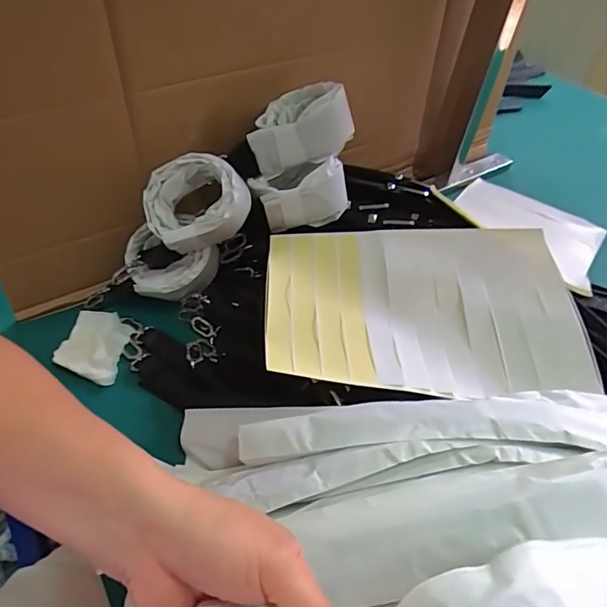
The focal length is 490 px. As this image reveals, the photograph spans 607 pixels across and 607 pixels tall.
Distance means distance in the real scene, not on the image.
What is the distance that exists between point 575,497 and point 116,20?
0.585 metres

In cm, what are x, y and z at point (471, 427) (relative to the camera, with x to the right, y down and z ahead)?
(11.3, 8.4, 34.0)

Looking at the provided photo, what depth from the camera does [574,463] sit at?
304 millimetres

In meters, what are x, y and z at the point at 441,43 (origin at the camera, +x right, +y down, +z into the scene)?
(0.179, -0.340, 0.650)

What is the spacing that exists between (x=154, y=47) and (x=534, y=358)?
544 millimetres

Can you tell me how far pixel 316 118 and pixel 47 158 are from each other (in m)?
0.263

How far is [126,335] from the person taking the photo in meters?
0.486

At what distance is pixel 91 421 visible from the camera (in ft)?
0.893

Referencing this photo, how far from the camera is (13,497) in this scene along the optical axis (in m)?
0.249

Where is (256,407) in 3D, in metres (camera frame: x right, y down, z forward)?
(-0.040, 0.087, 0.408)

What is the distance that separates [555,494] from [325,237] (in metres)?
0.309

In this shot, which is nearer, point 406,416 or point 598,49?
point 406,416

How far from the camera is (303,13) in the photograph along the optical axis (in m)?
0.579

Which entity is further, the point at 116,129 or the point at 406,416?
the point at 116,129

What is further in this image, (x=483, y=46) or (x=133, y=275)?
(x=483, y=46)

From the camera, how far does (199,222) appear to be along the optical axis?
0.460 meters

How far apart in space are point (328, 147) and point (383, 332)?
0.680 ft

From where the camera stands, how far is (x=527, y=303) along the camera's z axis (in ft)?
1.513

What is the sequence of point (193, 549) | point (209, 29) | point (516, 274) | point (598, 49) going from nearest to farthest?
point (193, 549), point (516, 274), point (209, 29), point (598, 49)

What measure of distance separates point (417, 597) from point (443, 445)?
0.373 feet

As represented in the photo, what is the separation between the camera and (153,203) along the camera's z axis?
0.468 meters

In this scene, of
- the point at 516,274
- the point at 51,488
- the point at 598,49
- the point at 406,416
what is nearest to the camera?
the point at 51,488

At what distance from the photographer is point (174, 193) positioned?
470 millimetres
